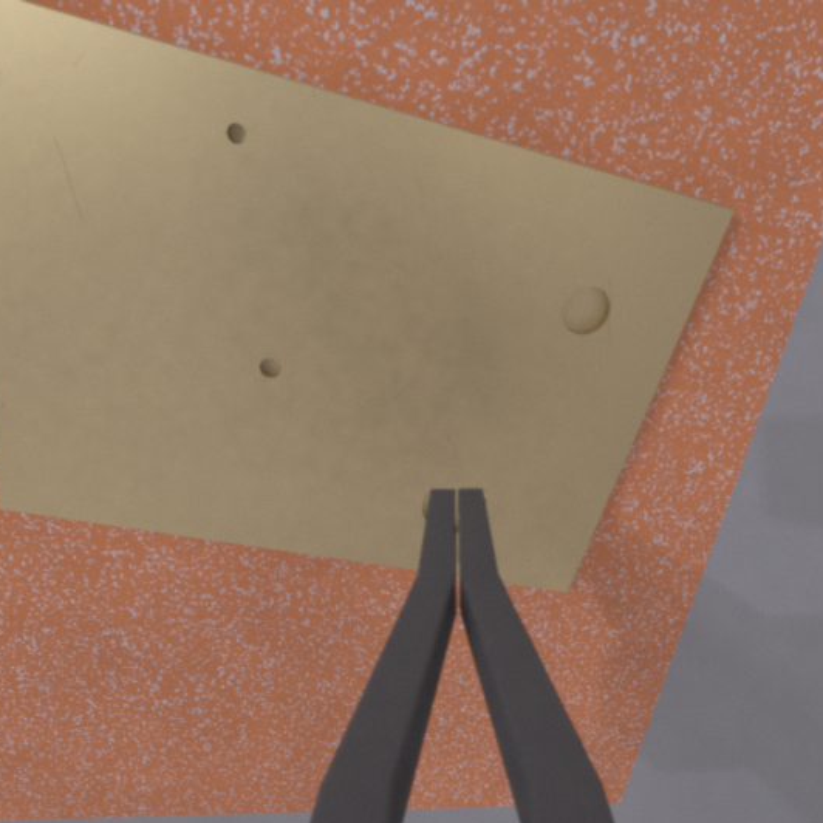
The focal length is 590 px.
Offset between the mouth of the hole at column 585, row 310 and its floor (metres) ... 0.004
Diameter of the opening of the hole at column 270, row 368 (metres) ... 0.006
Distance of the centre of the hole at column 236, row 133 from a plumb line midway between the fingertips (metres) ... 0.102
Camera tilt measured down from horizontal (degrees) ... 65
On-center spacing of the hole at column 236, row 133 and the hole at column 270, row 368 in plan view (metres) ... 0.063
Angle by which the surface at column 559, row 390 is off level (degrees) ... 0
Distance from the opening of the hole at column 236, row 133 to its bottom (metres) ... 0.004
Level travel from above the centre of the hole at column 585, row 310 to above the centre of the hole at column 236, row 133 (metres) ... 0.106
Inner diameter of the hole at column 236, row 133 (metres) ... 0.005
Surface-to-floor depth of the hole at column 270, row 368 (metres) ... 0.003
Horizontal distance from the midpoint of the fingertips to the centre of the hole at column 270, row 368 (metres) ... 0.057
